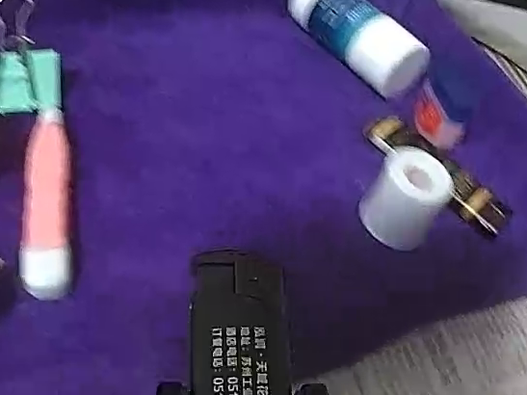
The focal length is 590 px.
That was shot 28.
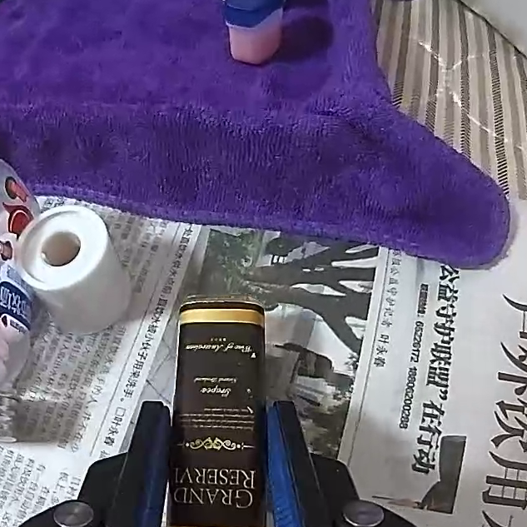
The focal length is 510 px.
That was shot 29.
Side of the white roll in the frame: left.
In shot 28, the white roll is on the right.
